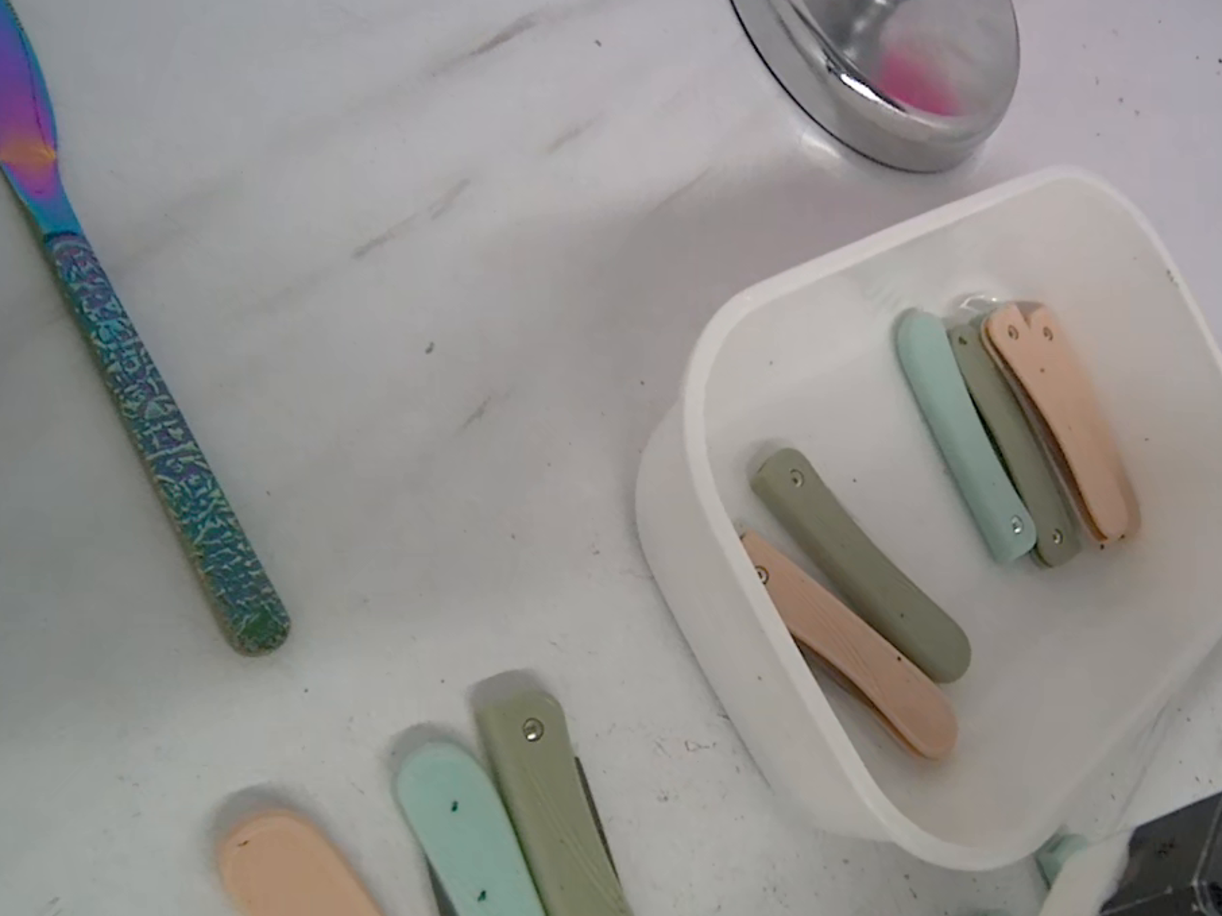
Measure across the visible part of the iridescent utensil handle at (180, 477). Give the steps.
Physical size: about 10.5 cm
Endpoints: (53, 235), (270, 649)
Size in the image = sqrt((270 - 53)^2 + (649 - 235)^2) = 467 px
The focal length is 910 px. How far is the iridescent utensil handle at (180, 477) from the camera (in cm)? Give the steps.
Distance from the camera = focal length * physical size / size in the image = 910 * 10.5 / 467 = 20.5 cm
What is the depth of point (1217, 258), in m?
0.505
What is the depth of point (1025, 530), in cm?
35.4
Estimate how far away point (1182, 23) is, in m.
0.548
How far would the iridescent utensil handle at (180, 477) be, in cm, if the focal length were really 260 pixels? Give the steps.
Distance from the camera = focal length * physical size / size in the image = 260 * 10.5 / 467 = 5.8 cm
